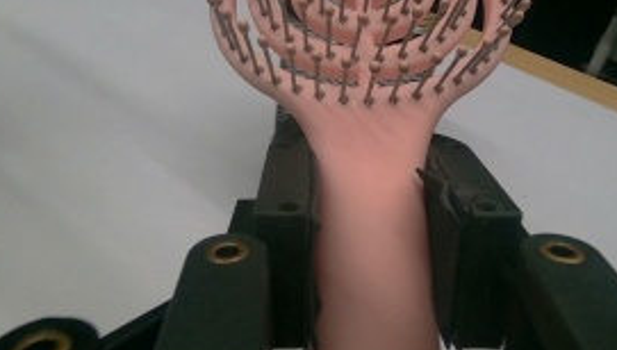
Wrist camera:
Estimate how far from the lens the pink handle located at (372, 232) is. It's roughly 8.8 cm from the lens.
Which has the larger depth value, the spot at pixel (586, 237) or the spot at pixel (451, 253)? The spot at pixel (586, 237).
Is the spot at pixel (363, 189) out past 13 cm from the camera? No.
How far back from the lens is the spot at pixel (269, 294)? Roughly 6.5 cm.
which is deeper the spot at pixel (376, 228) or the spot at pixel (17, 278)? It would be the spot at pixel (17, 278).
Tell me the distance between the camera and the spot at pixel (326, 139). Its depth is about 9.2 cm.
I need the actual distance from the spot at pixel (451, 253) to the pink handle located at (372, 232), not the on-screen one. The distance is about 1.6 cm.
